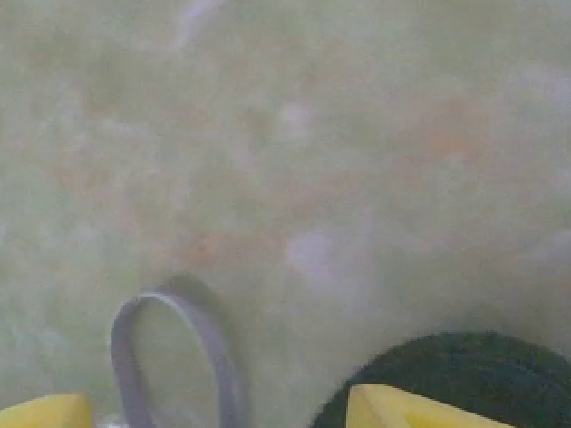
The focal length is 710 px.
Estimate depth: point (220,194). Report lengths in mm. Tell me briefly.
In camera coordinates, point (220,194) has a depth of 250 millimetres.

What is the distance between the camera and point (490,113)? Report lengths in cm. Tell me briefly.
The camera sees point (490,113) at a depth of 21.7 centimetres.

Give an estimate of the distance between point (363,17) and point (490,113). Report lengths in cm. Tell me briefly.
Point (490,113) lies at a distance from point (363,17) of about 5.2 centimetres.

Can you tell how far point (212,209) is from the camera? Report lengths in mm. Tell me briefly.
In camera coordinates, point (212,209) has a depth of 251 millimetres.

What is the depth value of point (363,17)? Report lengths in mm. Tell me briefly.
Point (363,17) is at a depth of 232 millimetres.

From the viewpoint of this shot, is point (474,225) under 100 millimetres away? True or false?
false

